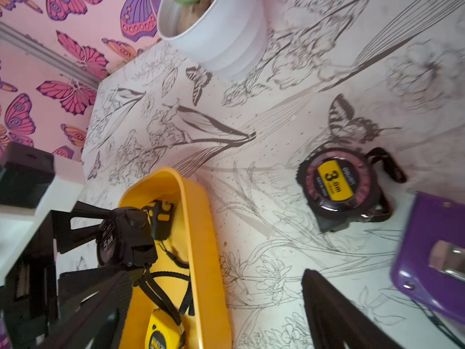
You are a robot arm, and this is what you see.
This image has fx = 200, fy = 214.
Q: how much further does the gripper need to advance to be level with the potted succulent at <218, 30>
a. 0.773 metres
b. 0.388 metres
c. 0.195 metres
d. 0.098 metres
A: c
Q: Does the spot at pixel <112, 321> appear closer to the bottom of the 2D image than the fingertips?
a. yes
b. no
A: a
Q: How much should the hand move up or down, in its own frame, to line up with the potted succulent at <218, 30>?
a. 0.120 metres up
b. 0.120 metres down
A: a
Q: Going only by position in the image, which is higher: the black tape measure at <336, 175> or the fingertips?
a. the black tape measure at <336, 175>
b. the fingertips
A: a
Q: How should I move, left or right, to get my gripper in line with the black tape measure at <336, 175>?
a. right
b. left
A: a
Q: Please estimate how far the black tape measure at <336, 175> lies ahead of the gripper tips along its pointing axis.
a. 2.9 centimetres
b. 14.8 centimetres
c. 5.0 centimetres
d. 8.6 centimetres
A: d
